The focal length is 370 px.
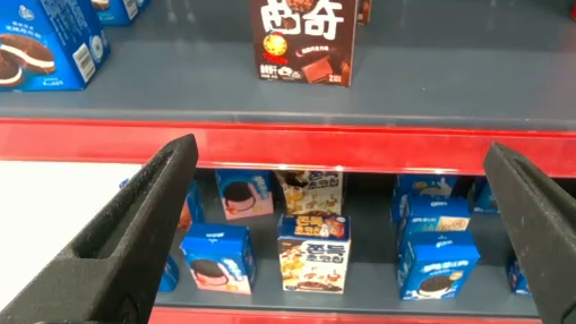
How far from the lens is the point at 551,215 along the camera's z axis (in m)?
0.088

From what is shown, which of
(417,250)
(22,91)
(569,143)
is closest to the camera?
(569,143)

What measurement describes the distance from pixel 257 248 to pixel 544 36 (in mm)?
531

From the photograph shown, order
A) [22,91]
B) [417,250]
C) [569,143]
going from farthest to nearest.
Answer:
[417,250] > [22,91] > [569,143]

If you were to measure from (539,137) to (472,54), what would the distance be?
12.4 cm

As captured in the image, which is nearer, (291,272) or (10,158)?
(10,158)

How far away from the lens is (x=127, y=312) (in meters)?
0.082

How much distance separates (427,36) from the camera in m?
0.404

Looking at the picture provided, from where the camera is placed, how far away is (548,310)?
0.087 metres

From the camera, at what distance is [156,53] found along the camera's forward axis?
39.3 cm

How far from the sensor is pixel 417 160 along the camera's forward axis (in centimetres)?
30.3

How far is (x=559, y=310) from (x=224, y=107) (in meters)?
0.276

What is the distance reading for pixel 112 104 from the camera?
13.11 inches

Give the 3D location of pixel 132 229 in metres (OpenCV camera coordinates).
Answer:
(-0.036, 0.016, 0.088)

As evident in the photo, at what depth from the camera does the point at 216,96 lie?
33.1 centimetres

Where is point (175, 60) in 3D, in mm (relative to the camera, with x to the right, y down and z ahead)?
(-111, -101, 382)

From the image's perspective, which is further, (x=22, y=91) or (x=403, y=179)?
(x=403, y=179)

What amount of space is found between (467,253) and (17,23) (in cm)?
57.8

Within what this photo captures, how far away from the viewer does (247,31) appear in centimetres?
42.0

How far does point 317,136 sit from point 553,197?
21.7 cm

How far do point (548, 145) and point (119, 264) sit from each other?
0.331 m

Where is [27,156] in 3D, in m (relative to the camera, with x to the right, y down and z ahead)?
(-0.232, -0.004, 0.346)
